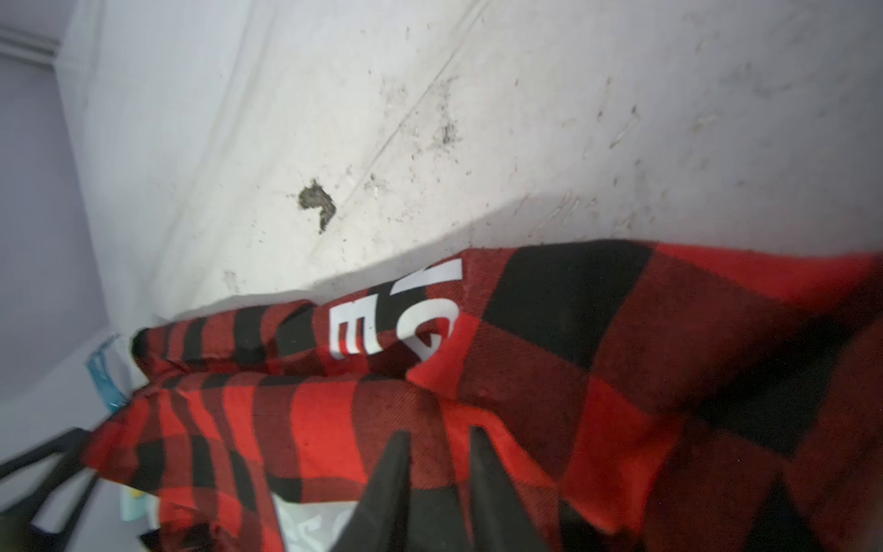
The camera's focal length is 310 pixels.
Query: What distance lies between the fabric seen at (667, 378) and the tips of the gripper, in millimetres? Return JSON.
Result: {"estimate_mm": 66}
